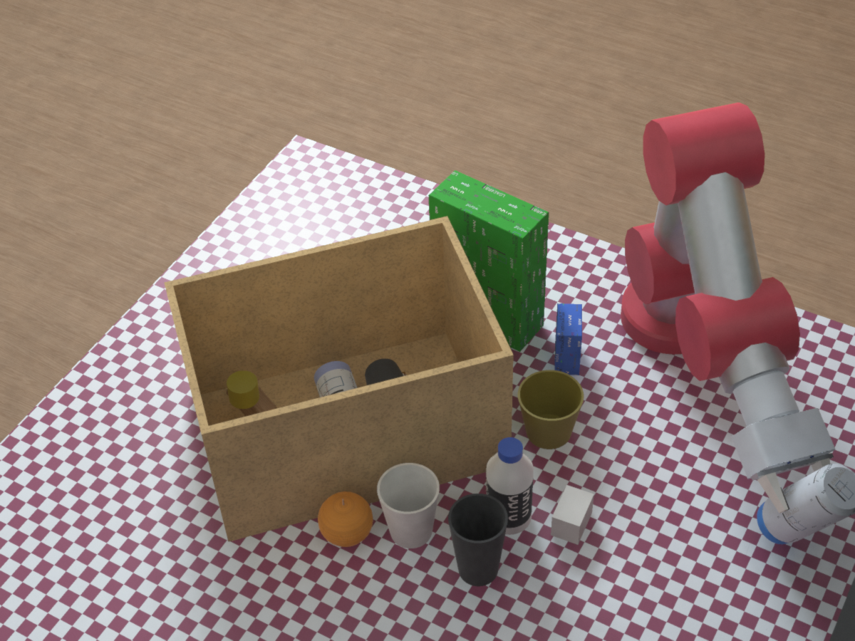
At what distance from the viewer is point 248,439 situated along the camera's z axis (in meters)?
1.571

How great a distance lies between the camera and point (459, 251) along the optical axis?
1.733 metres

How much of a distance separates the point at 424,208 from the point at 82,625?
845 millimetres

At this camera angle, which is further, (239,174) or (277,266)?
(239,174)

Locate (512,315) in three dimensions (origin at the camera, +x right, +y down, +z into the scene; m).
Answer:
(0.118, -0.007, 1.859)

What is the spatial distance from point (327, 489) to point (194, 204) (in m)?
2.004

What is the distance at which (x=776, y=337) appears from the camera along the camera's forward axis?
5.323ft

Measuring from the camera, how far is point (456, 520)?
5.283ft

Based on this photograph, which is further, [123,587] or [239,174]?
[239,174]

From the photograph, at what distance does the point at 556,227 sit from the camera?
2.078 metres

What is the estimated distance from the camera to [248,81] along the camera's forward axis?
3.915 metres

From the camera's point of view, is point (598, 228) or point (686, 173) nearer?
point (686, 173)

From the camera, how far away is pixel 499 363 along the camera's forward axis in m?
1.611

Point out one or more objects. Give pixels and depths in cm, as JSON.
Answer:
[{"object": "block", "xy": [572, 514], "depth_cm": 166.4}, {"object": "cup", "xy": [409, 496], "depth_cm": 169.6}]

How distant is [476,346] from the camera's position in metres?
1.751

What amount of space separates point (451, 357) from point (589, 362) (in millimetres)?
195

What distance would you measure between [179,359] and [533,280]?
1.698 ft

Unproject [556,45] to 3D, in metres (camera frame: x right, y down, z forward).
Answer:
(0.383, -0.820, 3.989)
